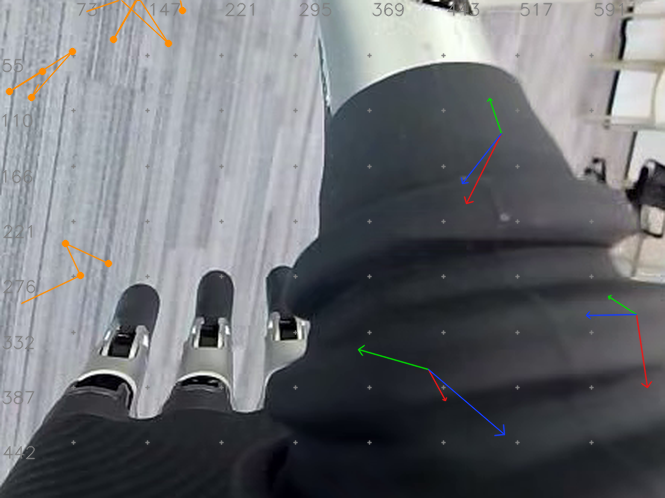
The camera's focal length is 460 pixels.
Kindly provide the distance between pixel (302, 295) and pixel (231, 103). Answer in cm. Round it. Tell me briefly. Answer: The straight-line distance between pixel (302, 295) and pixel (231, 103) is 82 centimeters.
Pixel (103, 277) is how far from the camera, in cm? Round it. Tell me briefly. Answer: The depth of pixel (103, 277) is 71 centimeters.
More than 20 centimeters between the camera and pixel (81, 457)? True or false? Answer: false
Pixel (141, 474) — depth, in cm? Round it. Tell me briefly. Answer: Measured from the camera, pixel (141, 474) is 7 centimeters away.
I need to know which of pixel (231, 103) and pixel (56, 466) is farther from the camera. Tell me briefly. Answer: Comparing pixel (56, 466) and pixel (231, 103), the more distant object is pixel (231, 103).
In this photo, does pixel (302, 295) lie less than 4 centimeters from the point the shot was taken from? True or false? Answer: false
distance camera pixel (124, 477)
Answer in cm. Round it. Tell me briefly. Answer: The range from the camera to pixel (124, 477) is 7 centimeters.
